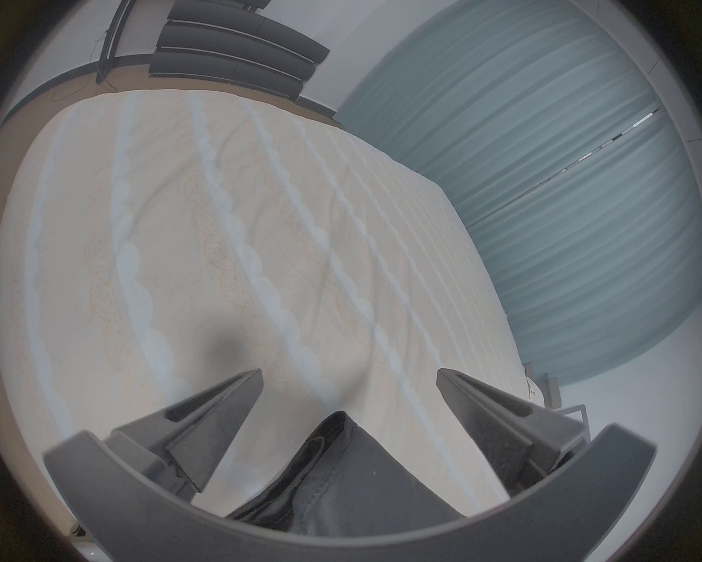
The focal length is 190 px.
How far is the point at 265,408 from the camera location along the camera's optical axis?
0.10 meters

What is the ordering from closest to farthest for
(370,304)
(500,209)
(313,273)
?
(313,273) → (370,304) → (500,209)

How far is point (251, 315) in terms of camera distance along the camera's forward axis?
0.12 meters

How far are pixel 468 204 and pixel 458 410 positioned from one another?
61.57 inches

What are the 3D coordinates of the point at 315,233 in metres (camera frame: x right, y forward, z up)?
(-0.035, 0.185, 0.047)

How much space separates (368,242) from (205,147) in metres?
0.21

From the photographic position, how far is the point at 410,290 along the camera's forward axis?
0.26 meters

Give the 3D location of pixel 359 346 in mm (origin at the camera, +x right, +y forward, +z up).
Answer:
(7, 163, -58)

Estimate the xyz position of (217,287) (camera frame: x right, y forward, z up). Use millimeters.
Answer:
(-85, 106, -4)

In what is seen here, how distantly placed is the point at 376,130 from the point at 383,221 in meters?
1.81

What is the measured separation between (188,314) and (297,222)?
0.12m

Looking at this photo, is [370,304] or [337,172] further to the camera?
[337,172]

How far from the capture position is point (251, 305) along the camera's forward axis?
11.7 centimetres

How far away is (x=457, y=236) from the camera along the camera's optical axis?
27.82 inches

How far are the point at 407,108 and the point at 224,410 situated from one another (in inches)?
80.11

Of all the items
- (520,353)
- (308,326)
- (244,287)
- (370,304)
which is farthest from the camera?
(520,353)

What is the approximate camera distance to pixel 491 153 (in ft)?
3.34

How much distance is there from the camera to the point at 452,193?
1.29 metres

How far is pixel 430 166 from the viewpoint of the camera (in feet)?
4.37

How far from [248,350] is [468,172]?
1656 millimetres

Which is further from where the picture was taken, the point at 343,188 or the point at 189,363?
the point at 343,188

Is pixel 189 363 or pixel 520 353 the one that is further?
pixel 520 353

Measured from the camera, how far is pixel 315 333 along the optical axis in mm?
141
